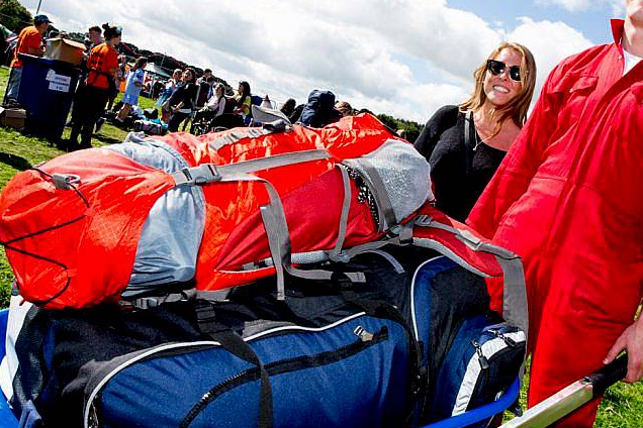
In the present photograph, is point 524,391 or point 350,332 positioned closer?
point 350,332

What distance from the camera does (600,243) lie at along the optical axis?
6.59 feet

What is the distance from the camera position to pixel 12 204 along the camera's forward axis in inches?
58.1

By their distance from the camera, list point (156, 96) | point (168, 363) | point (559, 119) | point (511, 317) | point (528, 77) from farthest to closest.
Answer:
1. point (156, 96)
2. point (528, 77)
3. point (559, 119)
4. point (511, 317)
5. point (168, 363)

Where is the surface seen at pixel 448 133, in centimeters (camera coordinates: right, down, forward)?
(78, -49, 328)

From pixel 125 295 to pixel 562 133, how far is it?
1869mm

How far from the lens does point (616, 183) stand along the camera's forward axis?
200cm

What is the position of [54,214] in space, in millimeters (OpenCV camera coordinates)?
(-655, -2, 1443)

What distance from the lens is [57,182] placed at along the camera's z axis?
4.69ft

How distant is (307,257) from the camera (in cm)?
169

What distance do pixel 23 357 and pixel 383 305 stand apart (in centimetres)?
96

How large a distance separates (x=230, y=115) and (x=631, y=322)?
20.0 ft

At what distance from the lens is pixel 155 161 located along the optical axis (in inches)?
65.1

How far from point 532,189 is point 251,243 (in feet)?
4.19

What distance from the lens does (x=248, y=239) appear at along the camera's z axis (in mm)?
1597

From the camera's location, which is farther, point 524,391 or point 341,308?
point 524,391

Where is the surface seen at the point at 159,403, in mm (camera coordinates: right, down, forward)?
(-352, 415, 1280)

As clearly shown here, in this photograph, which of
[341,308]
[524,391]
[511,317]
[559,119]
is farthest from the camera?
[524,391]

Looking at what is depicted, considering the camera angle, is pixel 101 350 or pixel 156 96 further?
pixel 156 96

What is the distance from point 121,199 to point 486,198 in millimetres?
1726

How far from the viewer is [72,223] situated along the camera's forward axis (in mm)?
1448

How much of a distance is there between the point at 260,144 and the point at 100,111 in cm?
913

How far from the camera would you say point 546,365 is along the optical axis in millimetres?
2167
